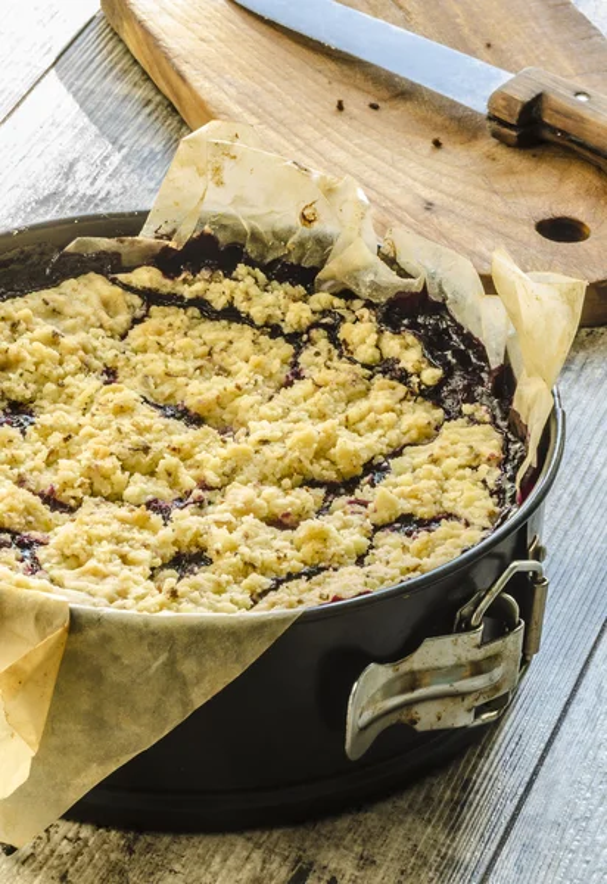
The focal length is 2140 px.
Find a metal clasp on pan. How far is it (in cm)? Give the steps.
Position in the image: (453, 669)
Edges: (346, 746), (547, 590)
Apparent size = √((547 − 346)² + (746 − 590)²) = 254 px
Actual size ≈ 7.2 cm
Distance from the camera = focal length × actual size / apparent size = 2140 × 7.2 / 254 = 60.7 cm
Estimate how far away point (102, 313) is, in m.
0.734
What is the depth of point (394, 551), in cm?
63.6
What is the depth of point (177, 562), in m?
0.637
